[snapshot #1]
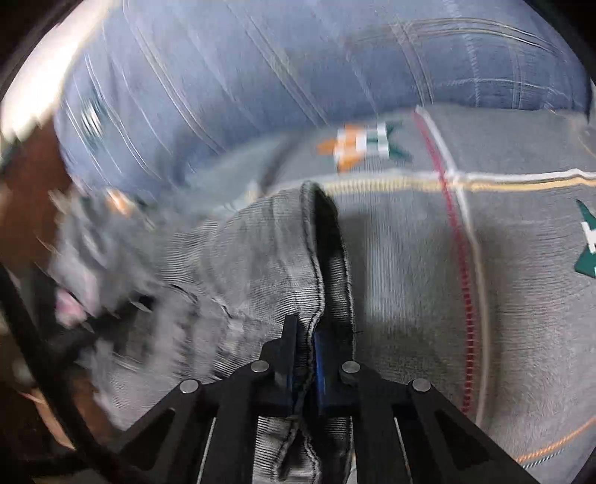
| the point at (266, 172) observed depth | 260mm. |
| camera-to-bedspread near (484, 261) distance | 116mm. |
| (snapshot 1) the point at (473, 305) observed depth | 111mm. |
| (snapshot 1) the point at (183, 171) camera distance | 377mm. |
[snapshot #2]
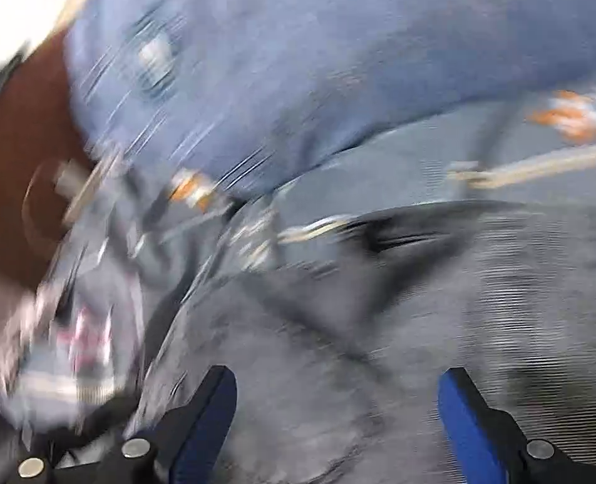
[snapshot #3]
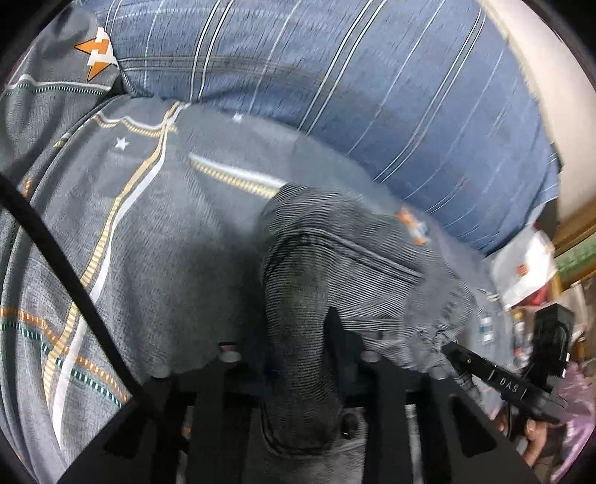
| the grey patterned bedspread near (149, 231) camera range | 130mm. |
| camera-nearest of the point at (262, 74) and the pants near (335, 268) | The pants near (335, 268). |
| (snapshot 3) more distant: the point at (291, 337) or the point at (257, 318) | The point at (257, 318). |
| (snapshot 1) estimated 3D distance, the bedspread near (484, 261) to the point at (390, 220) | 76mm. |
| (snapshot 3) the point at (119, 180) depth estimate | 136mm. |
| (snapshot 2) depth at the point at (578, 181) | 220mm. |
